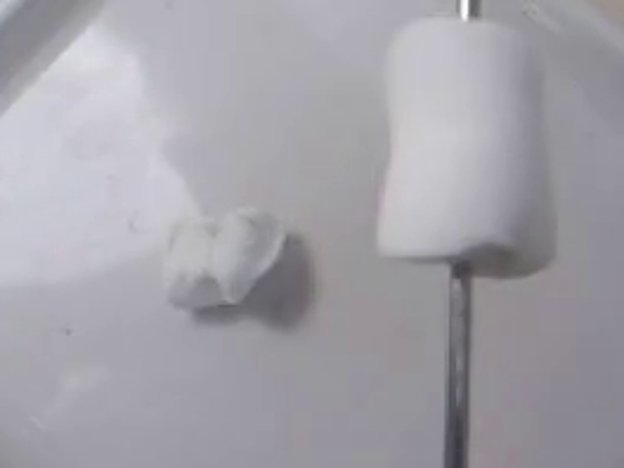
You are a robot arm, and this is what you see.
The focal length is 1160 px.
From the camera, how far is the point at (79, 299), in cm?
31.5 centimetres
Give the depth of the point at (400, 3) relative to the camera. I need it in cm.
32.8 centimetres
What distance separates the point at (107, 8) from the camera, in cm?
34.1 centimetres
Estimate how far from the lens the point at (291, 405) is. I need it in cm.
29.7 centimetres
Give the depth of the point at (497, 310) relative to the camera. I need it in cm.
29.6 centimetres
